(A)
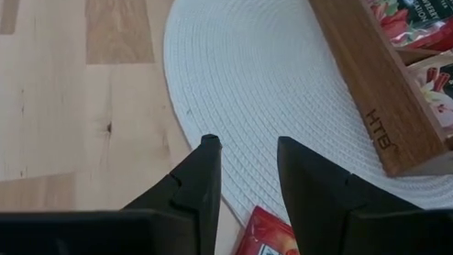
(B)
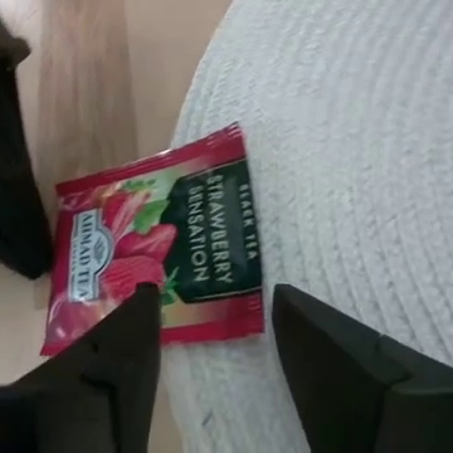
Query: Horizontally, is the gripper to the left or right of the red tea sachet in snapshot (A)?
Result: Left
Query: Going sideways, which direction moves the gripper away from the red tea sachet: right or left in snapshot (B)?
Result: Right
